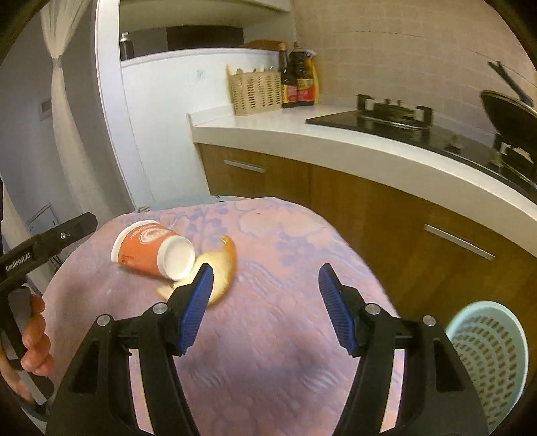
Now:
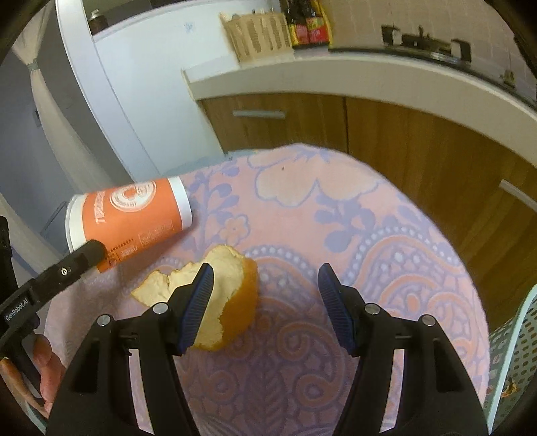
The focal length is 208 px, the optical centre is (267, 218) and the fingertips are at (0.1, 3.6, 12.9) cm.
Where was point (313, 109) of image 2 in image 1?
[287, 168]
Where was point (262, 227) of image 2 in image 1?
[241, 249]
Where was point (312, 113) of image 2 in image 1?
[285, 171]
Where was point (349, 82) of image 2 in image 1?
[315, 153]
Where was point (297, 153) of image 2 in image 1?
[269, 203]
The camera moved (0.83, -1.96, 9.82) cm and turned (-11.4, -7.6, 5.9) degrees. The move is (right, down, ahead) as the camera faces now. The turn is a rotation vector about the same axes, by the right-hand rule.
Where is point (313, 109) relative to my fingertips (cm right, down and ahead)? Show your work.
Same point in image 1: (287, 168)
Lens distortion: too large to triangulate
Depth by eye ≈ 27.3 cm
Right of the camera ≈ 7.0 cm
Down from the camera ≈ -16.2 cm
Offset = (right, down, depth) − fingertips = (7.0, -16.2, 27.3) − (0.1, 3.6, 12.9) = (6.9, -19.8, 14.4) cm
Between the fingers? no
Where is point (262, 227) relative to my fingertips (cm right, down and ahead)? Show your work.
Same point in image 1: (241, 249)
Lens distortion: too large to triangulate
Depth by eye ≈ 18.0 cm
Right of the camera = (x − centre x) × depth ÷ focal length = (262 − 267) × 18.0 ÷ 208 = -0.4 cm
Down from the camera = (y − centre y) × depth ÷ focal length = (227 − 218) × 18.0 ÷ 208 = 0.8 cm
Offset = (right, down, depth) − fingertips = (-0.4, 0.8, 18.0) − (0.1, 3.6, 12.9) = (-0.5, -2.8, 5.1) cm
Between the fingers? no
